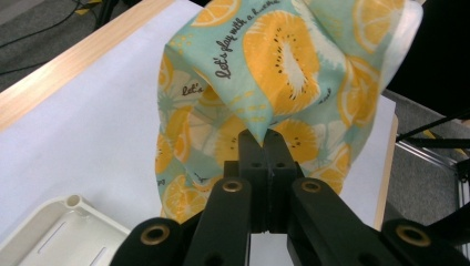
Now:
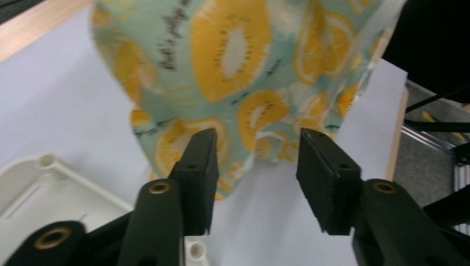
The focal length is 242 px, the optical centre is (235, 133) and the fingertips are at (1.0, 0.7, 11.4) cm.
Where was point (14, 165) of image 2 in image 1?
[46, 206]
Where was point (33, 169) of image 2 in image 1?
[60, 207]
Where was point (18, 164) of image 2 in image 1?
[48, 205]
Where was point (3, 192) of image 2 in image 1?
[36, 229]
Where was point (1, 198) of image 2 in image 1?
[33, 235]
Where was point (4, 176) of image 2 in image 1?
[36, 216]
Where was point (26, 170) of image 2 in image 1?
[53, 208]
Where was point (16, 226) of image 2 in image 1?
[44, 259]
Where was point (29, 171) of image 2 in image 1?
[56, 209]
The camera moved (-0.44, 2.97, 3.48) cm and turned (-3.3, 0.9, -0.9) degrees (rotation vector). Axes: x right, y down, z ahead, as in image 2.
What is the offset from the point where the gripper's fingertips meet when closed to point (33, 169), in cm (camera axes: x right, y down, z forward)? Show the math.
Same point in image 1: (60, 207)
Lens distortion: small
Without the rotation = (60, 207) rotated by (3.3, -0.9, 0.9) degrees = (56, 190)
Shift in x = 56 - 33 = 23 px
Pixels from centre = 56 - 235 = -179 px
Depth = (focal length * move right - pixels from centre * move ahead) / shift = (242 * (-0.44) - (-179) * 3.48) / 23 = (-106.48 - (-622.92)) / 23 = 516.44 / 23 = 22.5 cm
Right of the camera ~ -19.0 cm
Down from the camera ~ 3.4 cm
Offset = (right, down, depth) - fingertips = (-19.0, 3.4, 22.5) - (1.0, 0.7, 11.4) = (-20.0, 2.7, 11.1) cm
If I closed now, would that point be between the fingertips? no
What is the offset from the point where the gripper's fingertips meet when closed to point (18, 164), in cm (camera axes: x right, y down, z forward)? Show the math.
Same point in image 1: (48, 205)
Lens distortion: small
Without the rotation = (48, 205) rotated by (3.3, -0.9, 0.9) degrees = (44, 188)
Shift in x = 44 - 18 = 26 px
Pixels from centre = 44 - 235 = -191 px
Depth = (focal length * move right - pixels from centre * move ahead) / shift = (242 * (-0.44) - (-191) * 3.48) / 26 = (-106.48 - (-664.68)) / 26 = 558.2 / 26 = 21.5 cm
Right of the camera ~ -19.5 cm
Down from the camera ~ 2.8 cm
Offset = (right, down, depth) - fingertips = (-19.5, 2.8, 21.5) - (1.0, 0.7, 11.4) = (-20.5, 2.1, 10.1) cm
If I closed now, would that point be between the fingertips? no
